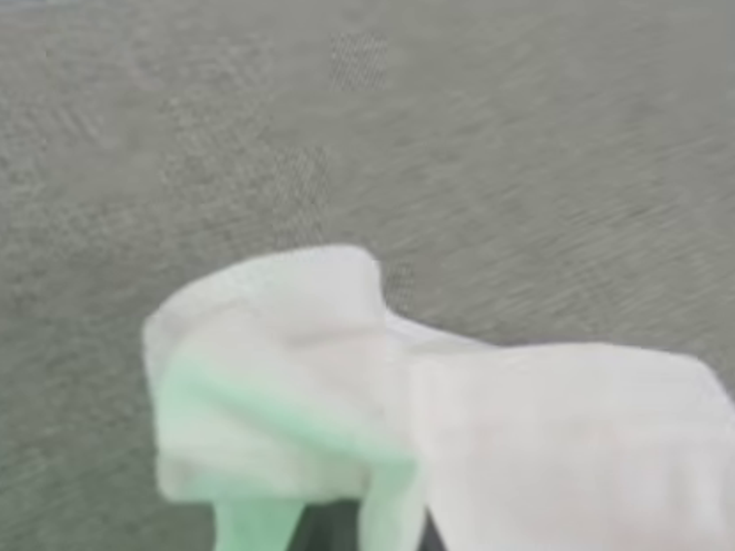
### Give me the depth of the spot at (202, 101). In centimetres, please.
17.5

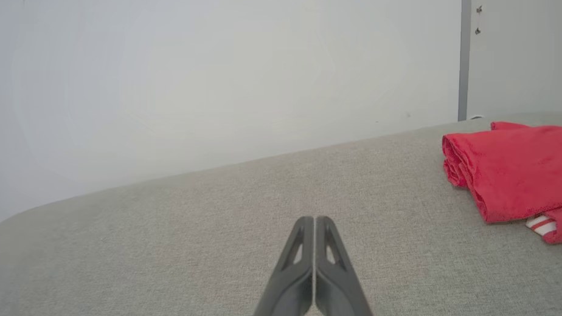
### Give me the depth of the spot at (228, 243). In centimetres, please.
31.6

